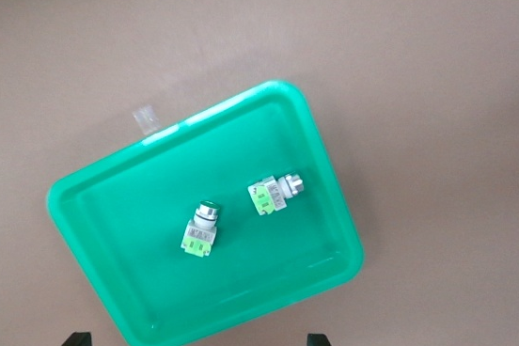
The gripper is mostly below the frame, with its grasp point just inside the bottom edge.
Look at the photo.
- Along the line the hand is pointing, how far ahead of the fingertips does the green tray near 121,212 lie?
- Roughly 30.9 centimetres.
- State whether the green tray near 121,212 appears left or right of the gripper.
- Should be left.
